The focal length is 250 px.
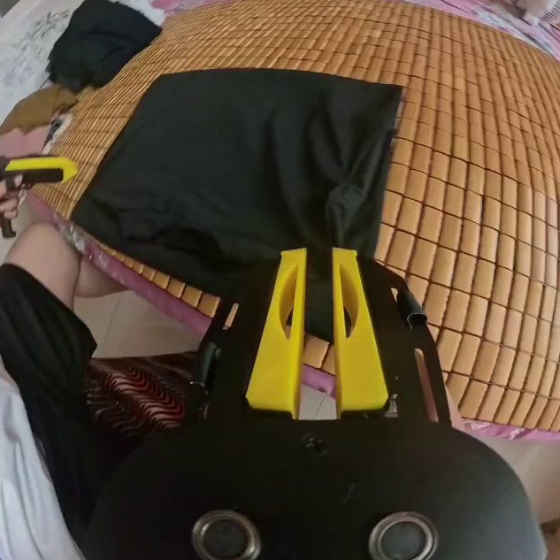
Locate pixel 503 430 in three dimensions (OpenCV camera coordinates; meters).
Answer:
(0.221, 0.169, 0.162)

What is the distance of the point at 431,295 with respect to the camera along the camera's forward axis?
0.205 m

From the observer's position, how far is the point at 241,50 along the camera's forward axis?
1.170 feet

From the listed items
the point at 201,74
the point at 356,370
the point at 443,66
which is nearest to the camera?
the point at 356,370

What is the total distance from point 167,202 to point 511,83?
0.595 meters

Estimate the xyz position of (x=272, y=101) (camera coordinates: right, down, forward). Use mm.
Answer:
(-19, -247, 290)

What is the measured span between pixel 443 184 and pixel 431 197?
2.5 cm

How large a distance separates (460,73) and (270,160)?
35.5 cm

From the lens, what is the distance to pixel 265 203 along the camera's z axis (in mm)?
259

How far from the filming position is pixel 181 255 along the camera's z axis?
273 mm

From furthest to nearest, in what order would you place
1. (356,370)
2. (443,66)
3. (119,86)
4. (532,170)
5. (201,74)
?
(119,86) → (201,74) → (443,66) → (532,170) → (356,370)

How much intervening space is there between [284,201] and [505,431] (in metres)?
0.348

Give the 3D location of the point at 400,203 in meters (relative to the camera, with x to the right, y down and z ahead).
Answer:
(0.124, -0.078, 0.227)

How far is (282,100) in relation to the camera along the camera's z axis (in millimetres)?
286

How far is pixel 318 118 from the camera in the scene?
0.266 meters

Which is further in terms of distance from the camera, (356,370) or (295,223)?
(295,223)

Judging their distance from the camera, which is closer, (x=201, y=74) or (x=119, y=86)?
(x=201, y=74)

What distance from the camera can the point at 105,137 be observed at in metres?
0.384

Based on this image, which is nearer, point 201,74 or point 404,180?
point 404,180

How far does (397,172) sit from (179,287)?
0.274 meters

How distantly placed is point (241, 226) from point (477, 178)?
0.277m

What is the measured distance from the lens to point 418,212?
0.220 m

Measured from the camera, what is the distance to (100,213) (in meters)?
0.327
